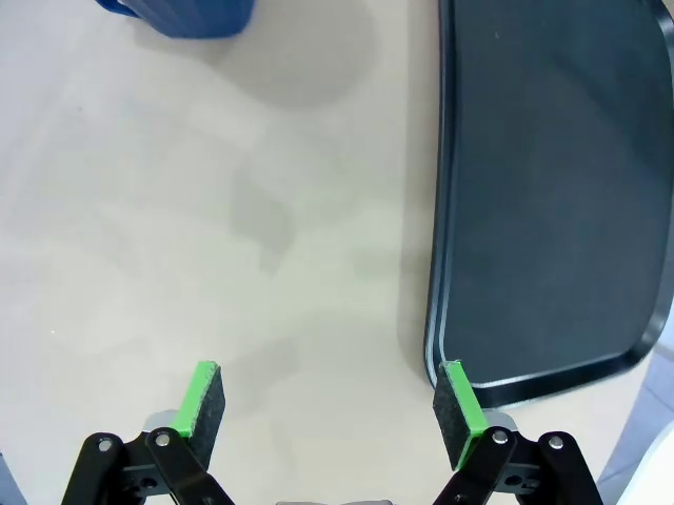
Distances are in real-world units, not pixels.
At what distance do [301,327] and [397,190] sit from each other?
9.1cm

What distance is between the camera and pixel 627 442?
1.079 ft

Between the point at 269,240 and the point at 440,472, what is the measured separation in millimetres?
224

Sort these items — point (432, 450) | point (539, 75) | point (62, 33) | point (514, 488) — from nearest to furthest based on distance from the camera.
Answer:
point (514, 488) → point (62, 33) → point (539, 75) → point (432, 450)

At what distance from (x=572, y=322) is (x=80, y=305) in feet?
1.07

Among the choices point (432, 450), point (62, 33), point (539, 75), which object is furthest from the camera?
point (432, 450)

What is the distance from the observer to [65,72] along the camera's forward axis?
14.8 cm

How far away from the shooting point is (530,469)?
79 millimetres

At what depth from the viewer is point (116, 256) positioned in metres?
0.18

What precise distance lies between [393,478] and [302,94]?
265 mm

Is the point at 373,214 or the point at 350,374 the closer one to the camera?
the point at 373,214

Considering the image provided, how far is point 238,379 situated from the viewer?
0.21 m

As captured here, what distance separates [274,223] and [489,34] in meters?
0.17

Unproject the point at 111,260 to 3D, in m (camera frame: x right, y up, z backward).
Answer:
(-0.120, 0.001, -0.177)

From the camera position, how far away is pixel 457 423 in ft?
0.34

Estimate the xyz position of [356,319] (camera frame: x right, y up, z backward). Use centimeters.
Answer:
(1.0, -3.2, -21.4)

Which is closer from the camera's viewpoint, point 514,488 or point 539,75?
point 514,488

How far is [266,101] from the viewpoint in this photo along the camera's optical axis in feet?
0.58

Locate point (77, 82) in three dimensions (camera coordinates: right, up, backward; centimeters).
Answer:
(-13.7, 9.4, -15.1)

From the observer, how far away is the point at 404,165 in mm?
197

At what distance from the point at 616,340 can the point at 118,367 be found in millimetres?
378

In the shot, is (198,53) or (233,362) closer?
(198,53)

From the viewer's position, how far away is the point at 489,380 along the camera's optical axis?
24.0cm
